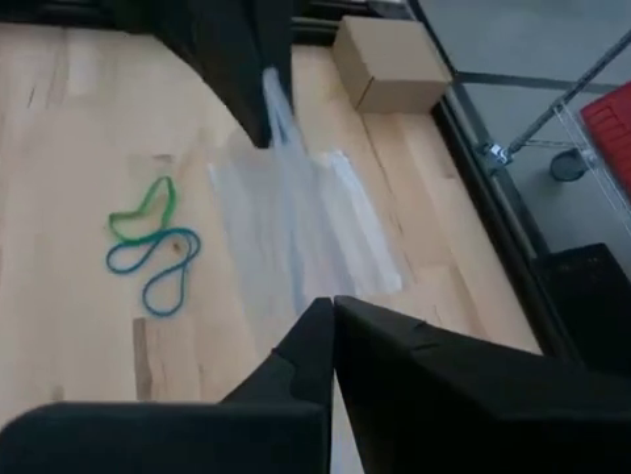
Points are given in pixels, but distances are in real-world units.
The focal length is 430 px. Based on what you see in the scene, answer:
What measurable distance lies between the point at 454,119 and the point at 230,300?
35.3 centimetres

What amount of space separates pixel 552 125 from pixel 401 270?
127.1 cm

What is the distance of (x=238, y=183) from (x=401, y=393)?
0.358 m

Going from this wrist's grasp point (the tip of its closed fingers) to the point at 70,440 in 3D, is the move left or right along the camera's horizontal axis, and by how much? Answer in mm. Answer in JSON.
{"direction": "left", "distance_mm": 25}

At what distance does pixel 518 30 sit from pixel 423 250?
241.7 centimetres

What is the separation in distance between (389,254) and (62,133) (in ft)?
1.059

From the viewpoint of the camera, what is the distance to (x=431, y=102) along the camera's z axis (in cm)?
52.0

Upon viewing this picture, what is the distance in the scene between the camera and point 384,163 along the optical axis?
472 mm

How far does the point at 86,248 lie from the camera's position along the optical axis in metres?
0.328

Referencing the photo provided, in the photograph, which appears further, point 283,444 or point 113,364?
point 113,364

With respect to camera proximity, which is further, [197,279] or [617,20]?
[617,20]

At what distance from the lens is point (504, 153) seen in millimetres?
1492

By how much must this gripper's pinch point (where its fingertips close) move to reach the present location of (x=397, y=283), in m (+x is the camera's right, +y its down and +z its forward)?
(0.071, 0.024, 0.291)

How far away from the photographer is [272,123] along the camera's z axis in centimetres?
11.2

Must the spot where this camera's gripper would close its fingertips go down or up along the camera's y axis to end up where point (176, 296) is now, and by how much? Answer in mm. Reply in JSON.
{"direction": "down", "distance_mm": 28}

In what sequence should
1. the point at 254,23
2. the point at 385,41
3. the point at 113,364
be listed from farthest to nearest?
1. the point at 385,41
2. the point at 113,364
3. the point at 254,23

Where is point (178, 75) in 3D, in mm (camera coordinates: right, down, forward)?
(-148, -172, 447)

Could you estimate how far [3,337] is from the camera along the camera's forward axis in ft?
0.919

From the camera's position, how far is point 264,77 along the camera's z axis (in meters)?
0.111

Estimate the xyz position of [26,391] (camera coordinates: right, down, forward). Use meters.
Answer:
(-0.192, 0.103, 0.269)

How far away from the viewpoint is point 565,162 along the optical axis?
168.5 centimetres

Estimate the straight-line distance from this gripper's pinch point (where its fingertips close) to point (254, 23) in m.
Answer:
0.079

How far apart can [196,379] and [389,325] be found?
0.861 feet

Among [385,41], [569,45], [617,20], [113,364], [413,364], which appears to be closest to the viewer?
[413,364]

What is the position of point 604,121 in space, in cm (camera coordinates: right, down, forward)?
(80.2, -32.1, 122.6)

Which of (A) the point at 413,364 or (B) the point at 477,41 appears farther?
(B) the point at 477,41

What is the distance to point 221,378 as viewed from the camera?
31.2 centimetres
